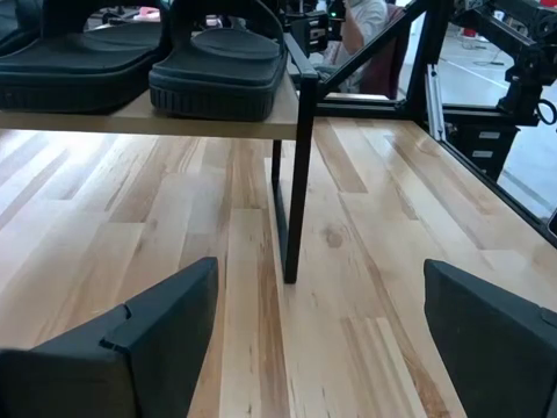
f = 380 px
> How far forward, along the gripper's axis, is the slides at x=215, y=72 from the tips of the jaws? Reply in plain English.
Measured along the approach axis, the fingertips are short of the slides at x=215, y=72 by 15.0 centimeters.
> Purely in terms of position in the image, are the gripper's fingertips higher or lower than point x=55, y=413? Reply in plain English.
In the image, the gripper's fingertips appear higher than point x=55, y=413.
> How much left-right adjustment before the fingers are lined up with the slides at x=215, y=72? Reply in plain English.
The lateral offset of the slides at x=215, y=72 from the gripper fingertips is 5.8 centimeters to the left.
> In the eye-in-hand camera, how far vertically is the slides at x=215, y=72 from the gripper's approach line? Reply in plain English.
The tool-frame vertical offset from the gripper line to the slides at x=215, y=72 comes out to 5.7 centimeters up.
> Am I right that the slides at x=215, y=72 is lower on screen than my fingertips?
No.
